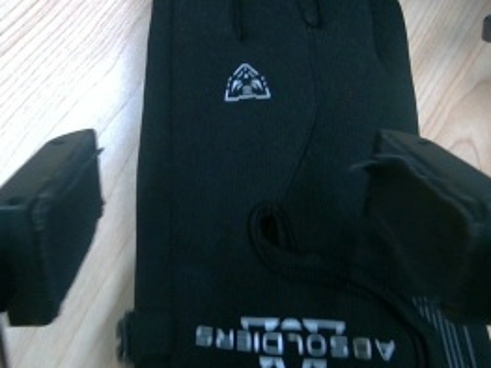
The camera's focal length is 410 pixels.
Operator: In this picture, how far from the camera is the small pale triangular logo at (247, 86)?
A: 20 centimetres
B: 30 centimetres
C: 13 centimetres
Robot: C: 13 centimetres
